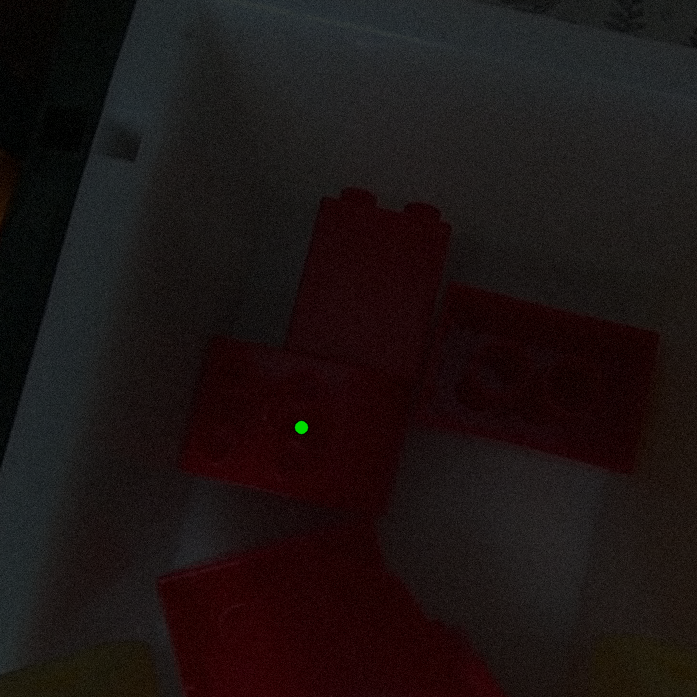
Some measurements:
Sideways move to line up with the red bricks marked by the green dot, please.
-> left: 1.4 centimetres
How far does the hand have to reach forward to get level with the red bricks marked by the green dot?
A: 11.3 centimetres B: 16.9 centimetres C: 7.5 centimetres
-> C
